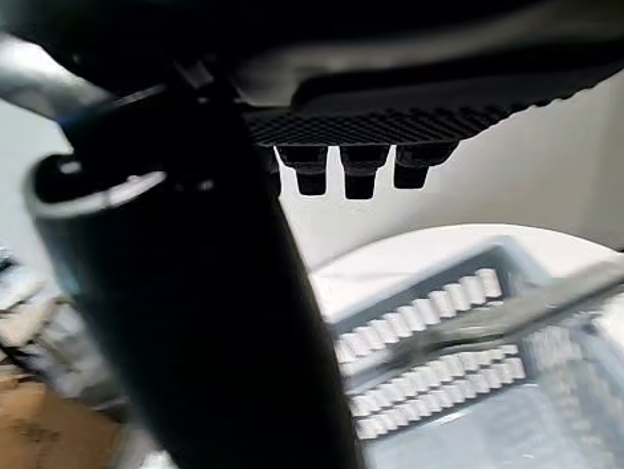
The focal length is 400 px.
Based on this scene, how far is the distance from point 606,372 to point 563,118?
61.8 cm

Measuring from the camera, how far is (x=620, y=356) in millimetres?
219

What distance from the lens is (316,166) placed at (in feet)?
0.42

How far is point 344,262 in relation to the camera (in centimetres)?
77.8

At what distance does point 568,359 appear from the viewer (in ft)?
0.86

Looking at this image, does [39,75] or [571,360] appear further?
[571,360]

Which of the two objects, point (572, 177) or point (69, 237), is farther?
point (572, 177)

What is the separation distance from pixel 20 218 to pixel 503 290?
79.1 centimetres

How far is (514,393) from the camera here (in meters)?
0.39

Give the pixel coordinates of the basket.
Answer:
(506, 401)

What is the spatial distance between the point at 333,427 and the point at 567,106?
2.642 ft

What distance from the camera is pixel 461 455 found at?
0.37 m

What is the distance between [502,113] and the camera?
0.216ft

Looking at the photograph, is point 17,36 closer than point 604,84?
Yes

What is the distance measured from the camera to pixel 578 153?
728 millimetres

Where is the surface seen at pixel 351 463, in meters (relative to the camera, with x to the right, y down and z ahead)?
(0.007, 0.041, 0.069)

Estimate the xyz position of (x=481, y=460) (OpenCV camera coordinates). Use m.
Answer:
(0.161, 0.214, 0.357)
